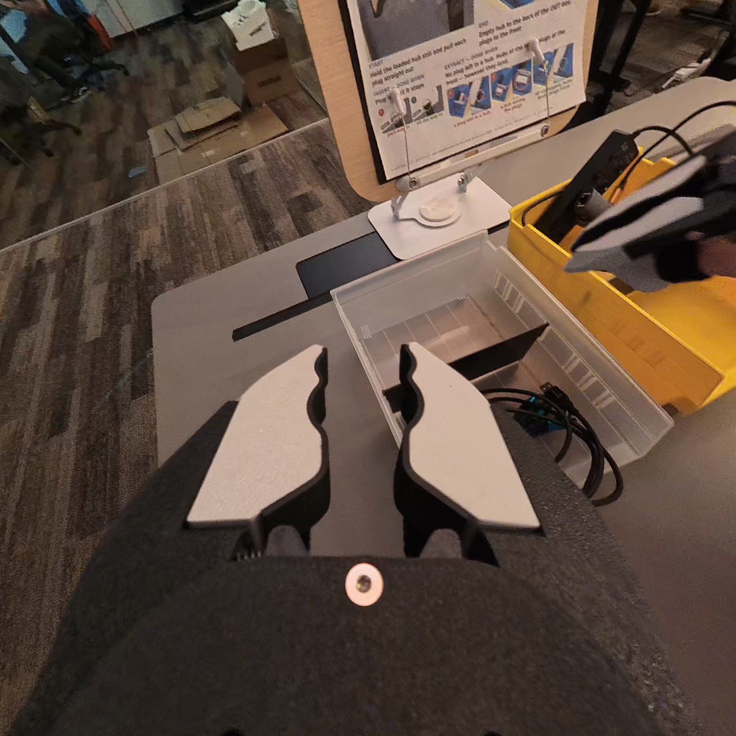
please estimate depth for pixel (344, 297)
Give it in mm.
382 mm

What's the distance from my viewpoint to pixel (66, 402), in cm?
143.3 cm

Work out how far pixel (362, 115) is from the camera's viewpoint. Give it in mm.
354 mm

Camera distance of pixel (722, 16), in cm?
205.0 cm

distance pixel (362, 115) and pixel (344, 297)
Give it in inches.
8.1 in

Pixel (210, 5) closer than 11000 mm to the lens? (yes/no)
Yes

